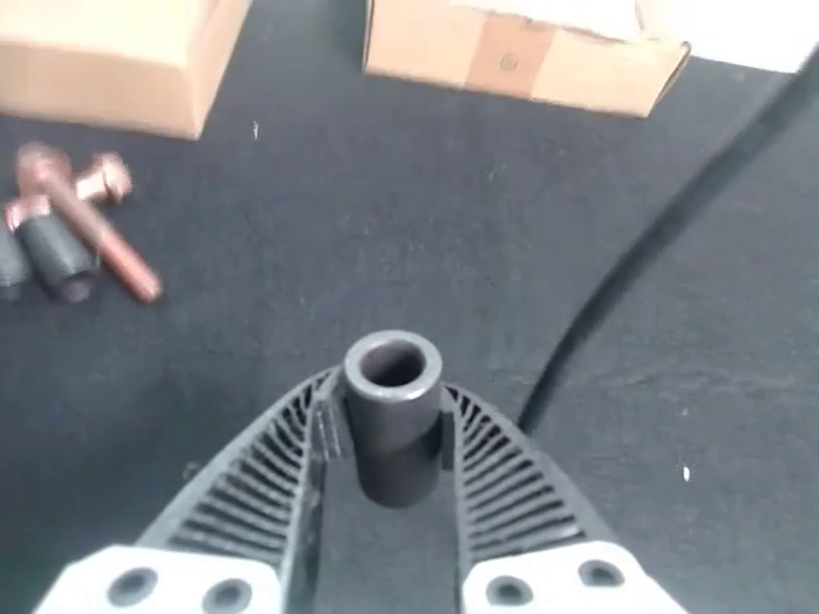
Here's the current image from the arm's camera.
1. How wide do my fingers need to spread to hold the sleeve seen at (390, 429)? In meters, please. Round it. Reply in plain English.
The sleeve seen at (390, 429) is approximately 0.02 meters in width.
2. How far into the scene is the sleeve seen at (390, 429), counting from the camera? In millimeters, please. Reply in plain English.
The sleeve seen at (390, 429) lies at roughly 114 millimeters from the camera.
